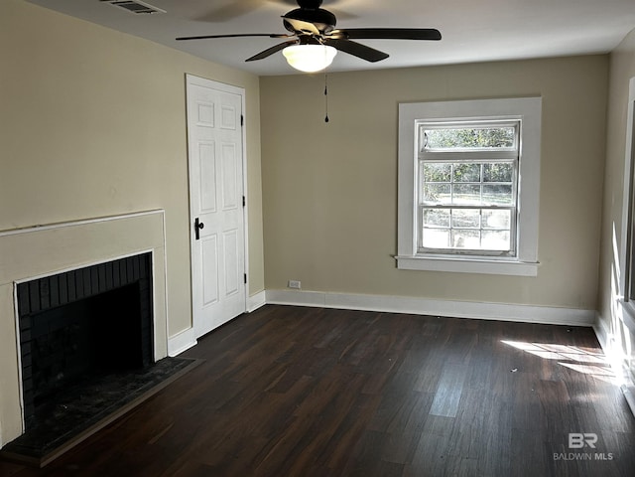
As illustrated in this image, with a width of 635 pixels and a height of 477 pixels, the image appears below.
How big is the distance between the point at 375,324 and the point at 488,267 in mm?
1223

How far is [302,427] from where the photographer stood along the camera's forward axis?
3.36m

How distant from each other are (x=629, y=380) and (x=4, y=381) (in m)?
3.76

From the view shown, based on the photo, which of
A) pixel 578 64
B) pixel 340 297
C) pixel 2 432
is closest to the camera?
pixel 2 432

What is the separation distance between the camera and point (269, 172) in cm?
620

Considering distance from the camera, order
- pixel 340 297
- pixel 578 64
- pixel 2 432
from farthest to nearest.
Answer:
1. pixel 340 297
2. pixel 578 64
3. pixel 2 432

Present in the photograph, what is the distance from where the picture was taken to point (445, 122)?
5582 millimetres

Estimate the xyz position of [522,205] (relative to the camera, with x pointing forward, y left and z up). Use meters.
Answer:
(5.36, -1.91, 0.31)

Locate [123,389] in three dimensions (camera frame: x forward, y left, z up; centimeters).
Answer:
(385, 130, -101)

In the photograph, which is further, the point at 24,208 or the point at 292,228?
the point at 292,228

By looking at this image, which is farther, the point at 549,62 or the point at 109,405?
the point at 549,62

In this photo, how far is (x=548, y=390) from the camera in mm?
3861

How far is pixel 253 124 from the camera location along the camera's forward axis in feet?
19.6

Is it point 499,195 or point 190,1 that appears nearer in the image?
point 190,1

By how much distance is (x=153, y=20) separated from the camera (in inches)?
145

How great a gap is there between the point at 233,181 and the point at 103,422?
2.77 m

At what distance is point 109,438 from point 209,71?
3.21 meters

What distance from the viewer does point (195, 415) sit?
11.6 feet

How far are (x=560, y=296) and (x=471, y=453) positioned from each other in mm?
2821

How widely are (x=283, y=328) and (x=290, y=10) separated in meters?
2.93

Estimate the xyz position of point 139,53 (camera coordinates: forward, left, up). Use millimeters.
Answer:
(4191, 1300, 1351)

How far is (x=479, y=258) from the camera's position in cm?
558

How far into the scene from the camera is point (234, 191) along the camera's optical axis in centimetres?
561
